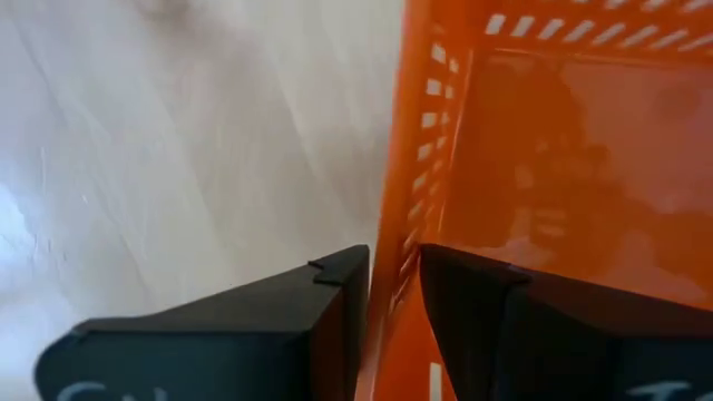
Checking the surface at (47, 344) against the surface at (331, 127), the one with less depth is the surface at (331, 127).
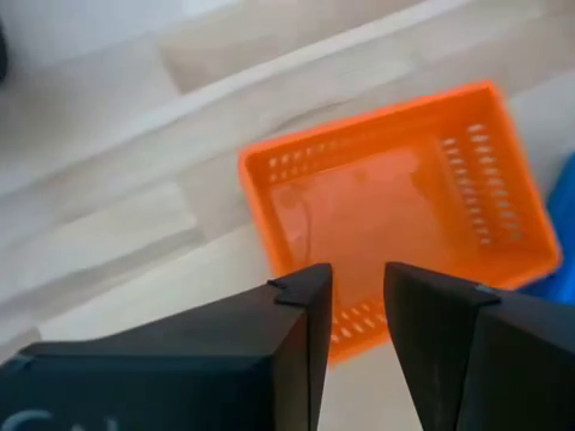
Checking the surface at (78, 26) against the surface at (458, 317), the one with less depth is the surface at (458, 317).
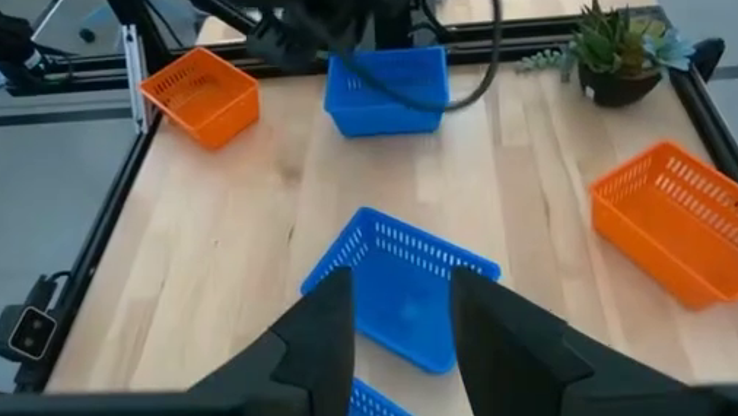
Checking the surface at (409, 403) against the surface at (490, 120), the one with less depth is the surface at (409, 403).
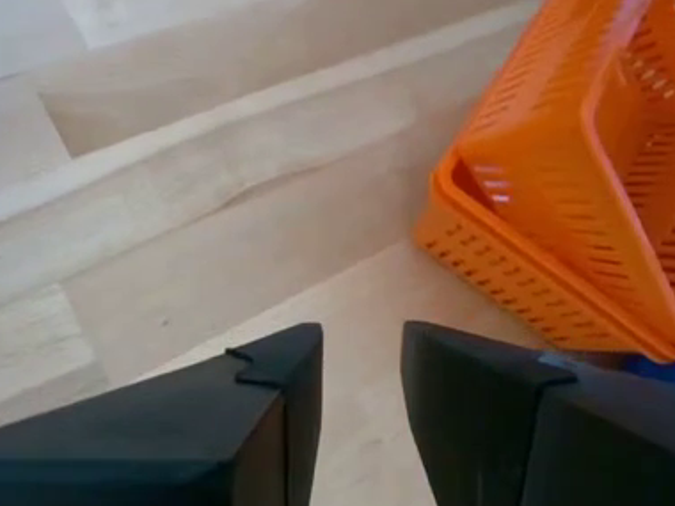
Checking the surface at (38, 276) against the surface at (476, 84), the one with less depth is the surface at (38, 276).
